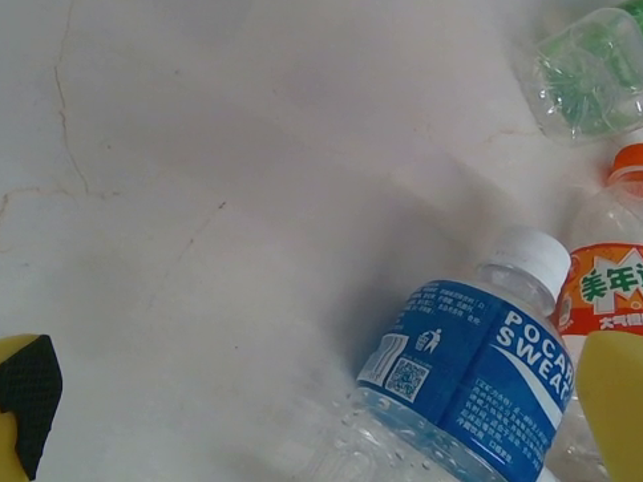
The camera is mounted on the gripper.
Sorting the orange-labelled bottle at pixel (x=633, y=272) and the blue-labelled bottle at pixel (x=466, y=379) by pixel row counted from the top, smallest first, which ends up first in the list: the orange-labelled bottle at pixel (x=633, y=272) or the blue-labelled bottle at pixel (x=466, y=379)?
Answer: the orange-labelled bottle
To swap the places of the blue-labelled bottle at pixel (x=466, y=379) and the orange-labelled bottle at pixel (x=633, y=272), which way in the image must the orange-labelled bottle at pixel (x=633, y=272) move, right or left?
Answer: left
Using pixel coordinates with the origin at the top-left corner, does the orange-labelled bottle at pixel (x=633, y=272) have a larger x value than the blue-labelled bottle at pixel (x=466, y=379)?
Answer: yes
